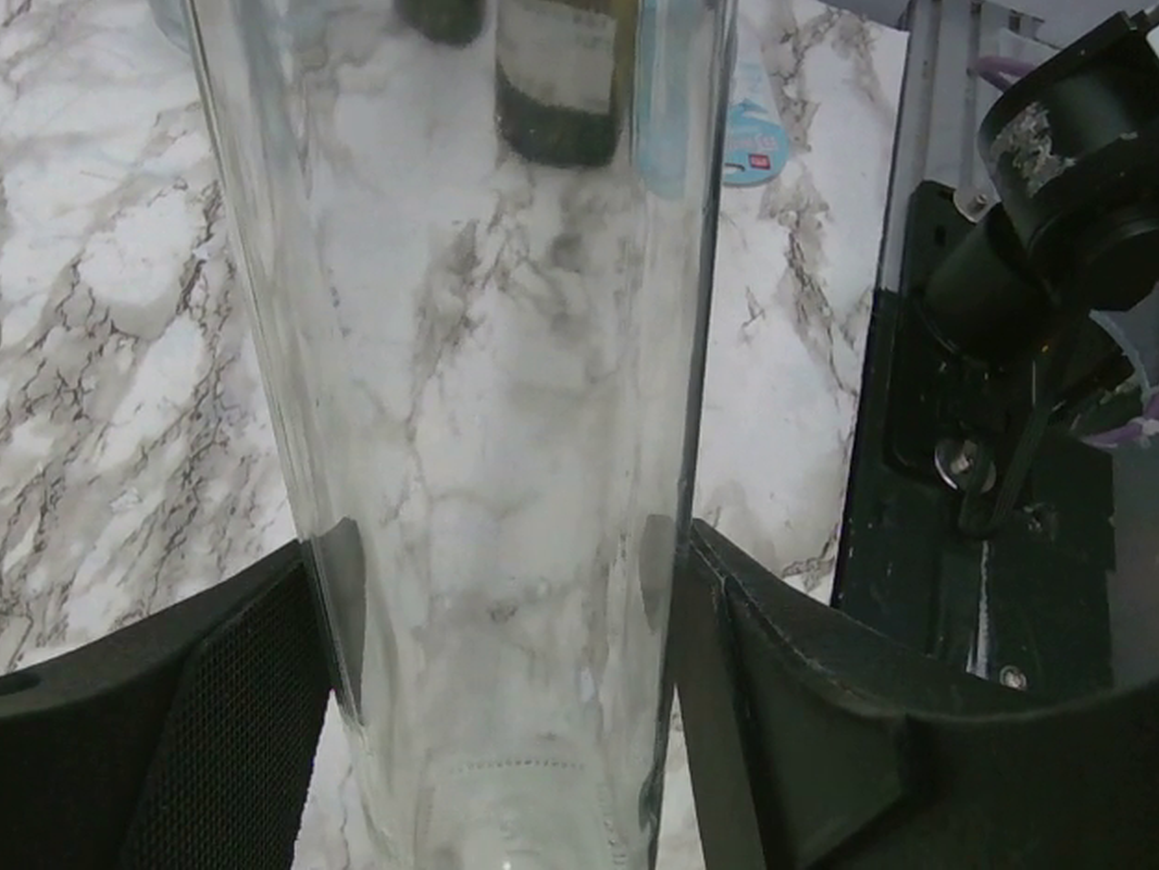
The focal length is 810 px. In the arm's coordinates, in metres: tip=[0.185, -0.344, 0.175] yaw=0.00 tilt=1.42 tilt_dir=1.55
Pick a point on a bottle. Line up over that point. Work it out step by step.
Bottle: pixel (561, 45)
Where the gripper would land: (505, 536)
Gap right in the picture ≈ -0.006 m (measured in the arm's xy plane; from this camera angle, the point appears right of the landing spot)
Gap up in the picture ≈ 0.001 m
Picture right, in the arm's axes = (cos(yaw), sin(yaw)) = (cos(0.00), sin(0.00)) = (1.000, 0.000)
Picture up, in the arm's axes = (-sin(yaw), cos(yaw)) = (0.000, 1.000)
Move = gap right × picture right + gap up × picture up = -0.006 × (1.000, 0.000) + 0.001 × (0.000, 1.000) = (-0.006, 0.001) m
New position = tip + move = (0.185, -0.344) + (-0.006, 0.001) = (0.179, -0.343) m
Length of the move = √((-0.006)² + 0.001²) = 0.006 m
Lined up to begin with (within 0.02 m)? 0.006 < 0.02, so yes
